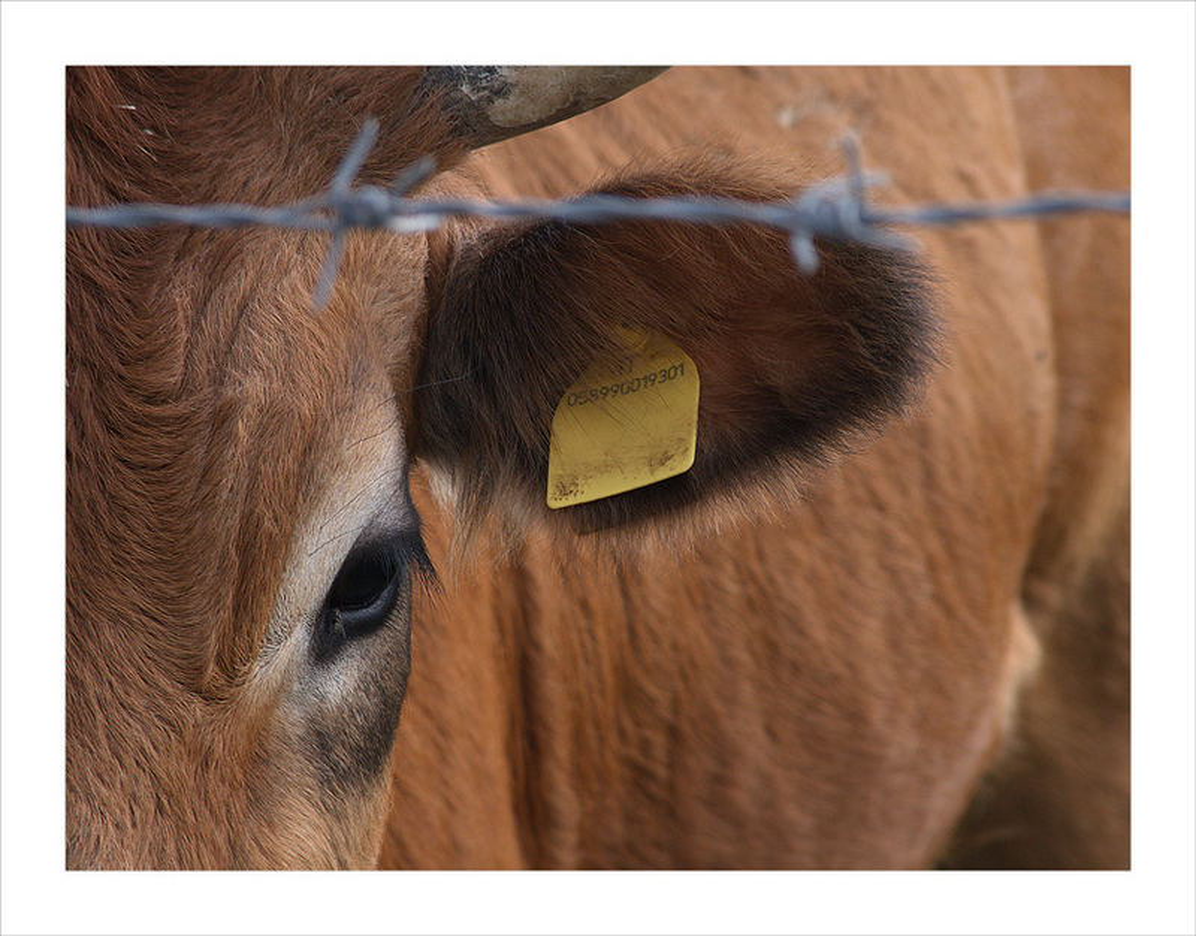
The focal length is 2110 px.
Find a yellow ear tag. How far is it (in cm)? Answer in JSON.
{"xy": [625, 422], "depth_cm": 69.3}
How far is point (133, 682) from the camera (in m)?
0.606
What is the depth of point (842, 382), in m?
0.682
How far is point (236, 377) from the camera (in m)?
0.622
